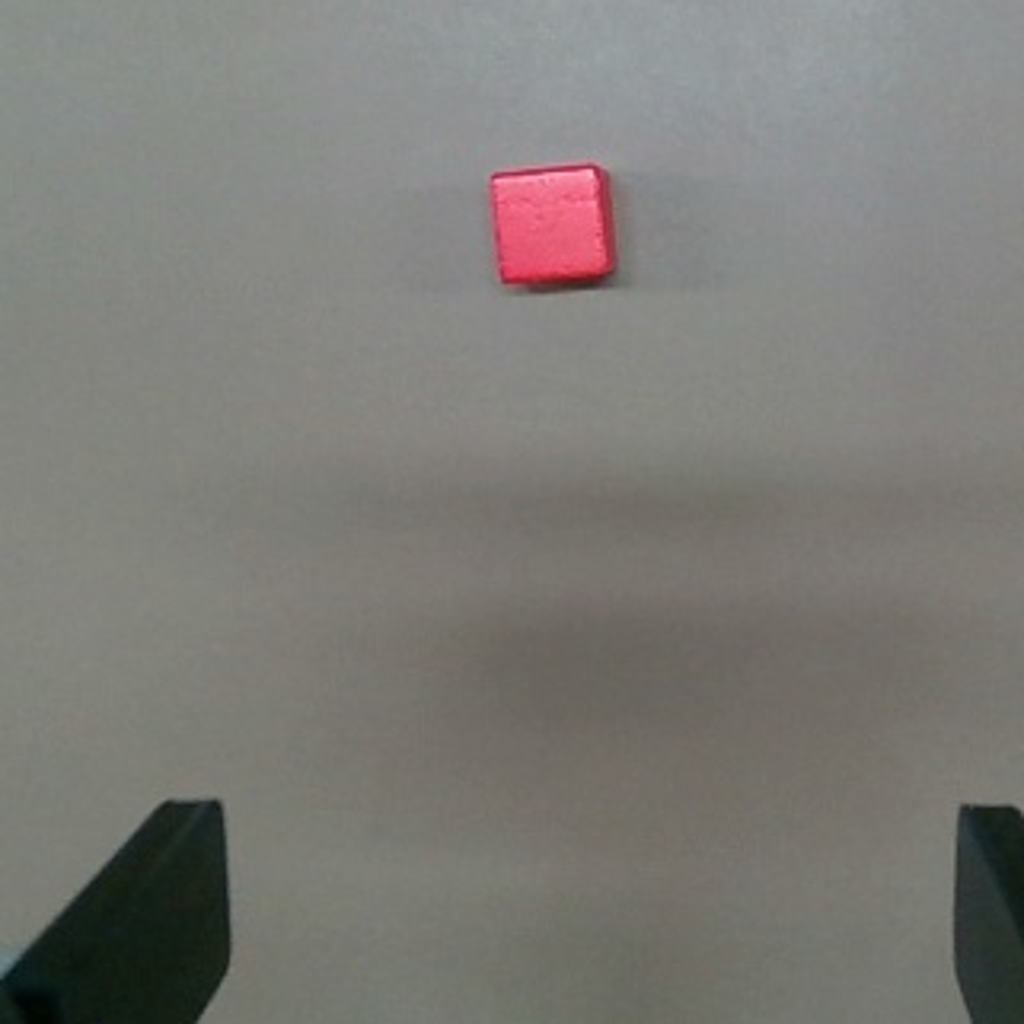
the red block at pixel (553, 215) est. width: 0.050 metres.
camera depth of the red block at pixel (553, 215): 0.540 metres.
